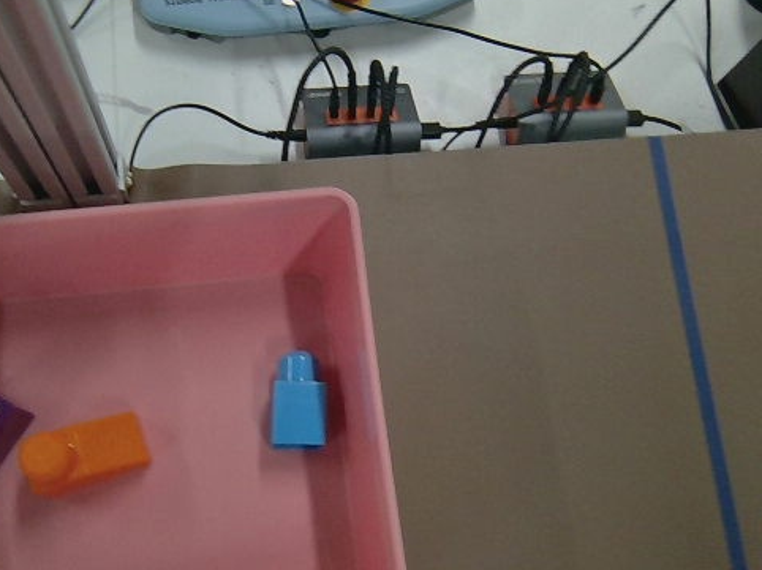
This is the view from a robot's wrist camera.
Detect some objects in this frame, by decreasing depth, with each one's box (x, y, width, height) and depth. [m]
blue toy block: [270, 351, 57, 97]; 0.429 m
orange toy block: [19, 412, 131, 84]; 0.396 m

